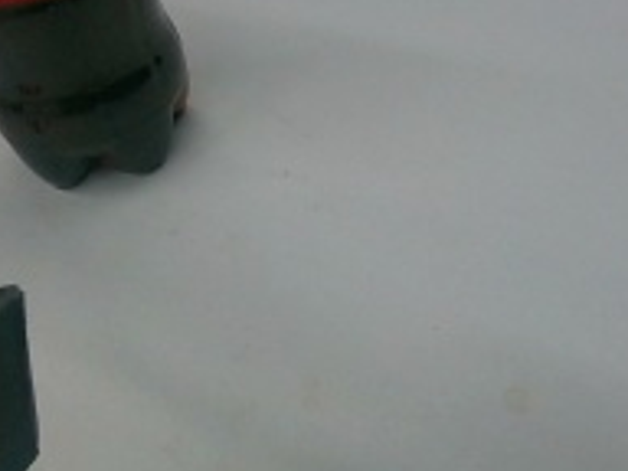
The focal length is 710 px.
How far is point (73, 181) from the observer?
225 millimetres

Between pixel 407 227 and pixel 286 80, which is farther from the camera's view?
pixel 286 80

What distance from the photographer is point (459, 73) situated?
0.251 meters

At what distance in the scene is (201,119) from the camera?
0.812 ft

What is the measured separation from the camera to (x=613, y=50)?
0.252 meters

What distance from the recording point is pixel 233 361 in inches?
7.04

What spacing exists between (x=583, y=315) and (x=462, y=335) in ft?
0.102

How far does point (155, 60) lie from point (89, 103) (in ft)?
0.075

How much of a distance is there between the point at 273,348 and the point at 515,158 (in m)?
0.097

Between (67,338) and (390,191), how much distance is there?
0.333ft

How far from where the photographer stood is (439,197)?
211 millimetres

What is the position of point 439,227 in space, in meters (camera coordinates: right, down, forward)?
(0.036, -0.002, 0.203)

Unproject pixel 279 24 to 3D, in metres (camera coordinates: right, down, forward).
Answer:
(-0.014, -0.083, 0.284)

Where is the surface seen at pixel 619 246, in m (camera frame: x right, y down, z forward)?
(0.082, 0.003, 0.192)

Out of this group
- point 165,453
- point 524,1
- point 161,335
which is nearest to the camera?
point 165,453

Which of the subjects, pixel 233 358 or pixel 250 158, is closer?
pixel 233 358

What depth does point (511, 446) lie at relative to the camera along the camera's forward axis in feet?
0.515

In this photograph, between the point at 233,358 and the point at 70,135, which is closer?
the point at 233,358

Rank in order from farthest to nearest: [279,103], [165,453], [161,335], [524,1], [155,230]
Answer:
1. [524,1]
2. [279,103]
3. [155,230]
4. [161,335]
5. [165,453]

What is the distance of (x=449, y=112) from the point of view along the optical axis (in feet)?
0.777

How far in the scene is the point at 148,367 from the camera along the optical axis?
0.180 m

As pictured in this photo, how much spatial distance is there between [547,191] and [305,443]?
10.4cm

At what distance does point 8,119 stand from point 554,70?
0.581ft
